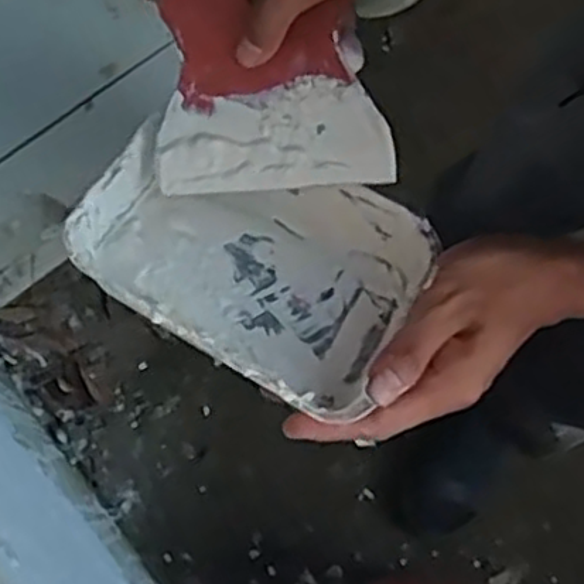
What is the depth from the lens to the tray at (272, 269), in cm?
45.3
